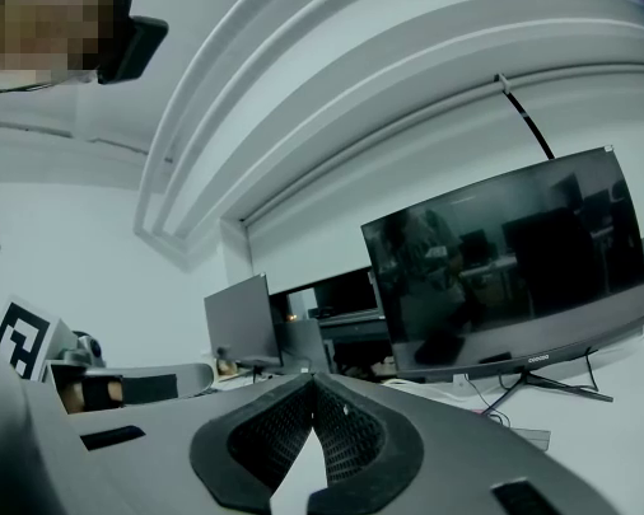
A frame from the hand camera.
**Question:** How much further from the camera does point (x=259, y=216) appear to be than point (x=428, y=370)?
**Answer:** 96.6 cm

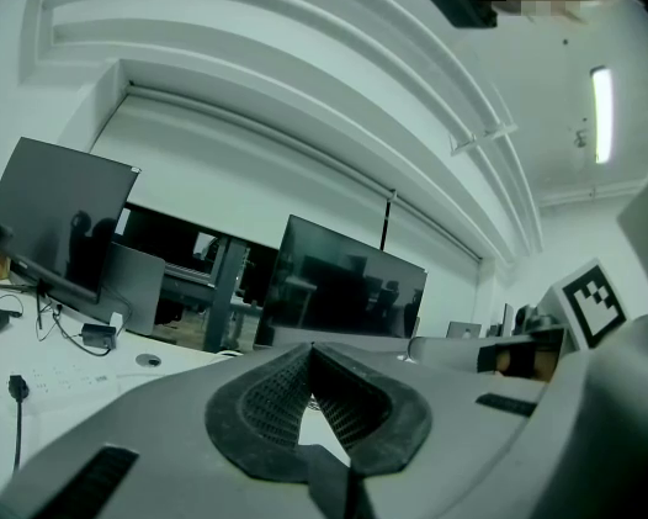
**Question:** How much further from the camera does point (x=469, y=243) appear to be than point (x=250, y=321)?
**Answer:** 85.3 cm

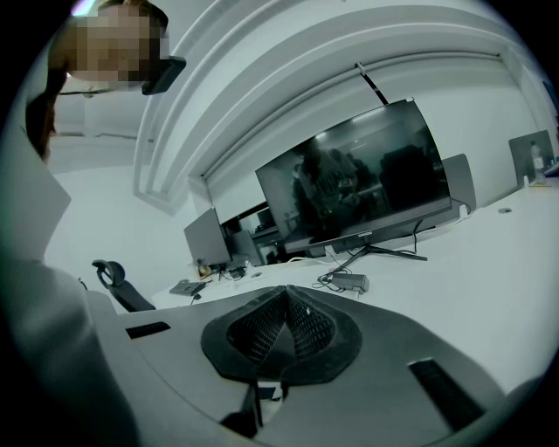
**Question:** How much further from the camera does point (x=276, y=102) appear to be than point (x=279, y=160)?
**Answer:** 27.5 cm

